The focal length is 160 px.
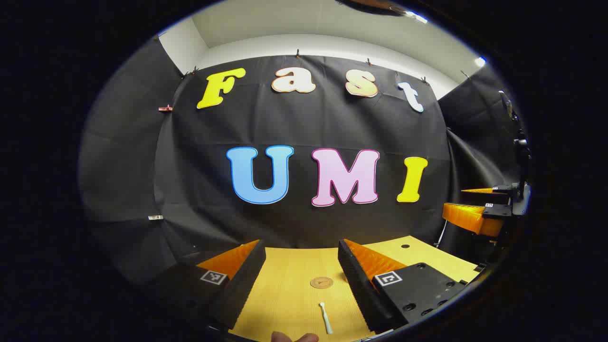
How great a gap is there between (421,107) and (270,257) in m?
1.422

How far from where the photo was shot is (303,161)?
2.351 ft

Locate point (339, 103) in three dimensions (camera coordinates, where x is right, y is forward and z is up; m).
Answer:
(0.198, 0.724, 0.437)

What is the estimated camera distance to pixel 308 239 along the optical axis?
0.776 metres

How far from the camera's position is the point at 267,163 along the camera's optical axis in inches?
27.93

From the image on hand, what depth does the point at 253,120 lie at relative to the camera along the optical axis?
70.1cm

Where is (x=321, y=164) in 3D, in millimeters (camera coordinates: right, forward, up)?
(89, 720, 56)

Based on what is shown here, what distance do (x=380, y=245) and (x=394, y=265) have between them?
883mm

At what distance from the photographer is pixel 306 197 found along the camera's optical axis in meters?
0.736

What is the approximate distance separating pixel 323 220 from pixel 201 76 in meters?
1.399

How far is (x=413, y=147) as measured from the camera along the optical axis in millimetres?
713

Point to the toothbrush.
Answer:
(326, 318)

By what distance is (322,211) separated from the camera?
748 millimetres

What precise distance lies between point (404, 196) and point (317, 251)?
616 mm

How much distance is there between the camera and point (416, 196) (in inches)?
28.47
